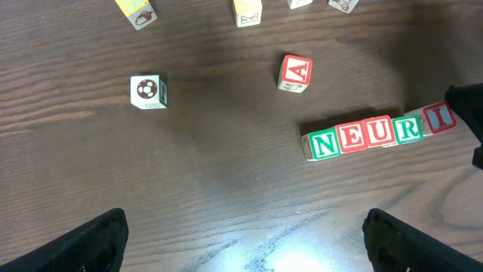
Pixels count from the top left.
Vertically, in the tool's frame, how far is it from the tool tip's line to the cube located at [296, 69]? Report lengths in cm. Roughly is fine. Number only. Use signs: + is down.
-2

How should I move, left or right, to get my gripper in line with the cube located at [296, 69]?
right

From the fingertips, how far forward (along the gripper axis) is the cube located at [296, 69]? Report lengths in cm. Roughly is fine. Number only.
20

